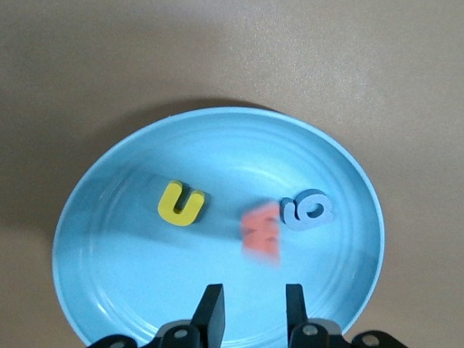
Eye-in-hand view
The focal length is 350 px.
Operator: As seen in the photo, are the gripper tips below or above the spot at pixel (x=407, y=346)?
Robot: above
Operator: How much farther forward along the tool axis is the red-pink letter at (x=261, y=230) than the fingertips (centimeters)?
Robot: 6.7
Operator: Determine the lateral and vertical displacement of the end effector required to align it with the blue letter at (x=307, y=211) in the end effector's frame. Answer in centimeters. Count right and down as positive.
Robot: 3.0, -2.8
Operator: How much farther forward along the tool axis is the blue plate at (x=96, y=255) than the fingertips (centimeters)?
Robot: 4.4
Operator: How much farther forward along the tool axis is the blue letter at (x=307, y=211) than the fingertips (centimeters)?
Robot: 6.7
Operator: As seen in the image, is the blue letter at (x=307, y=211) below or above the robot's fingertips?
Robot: above
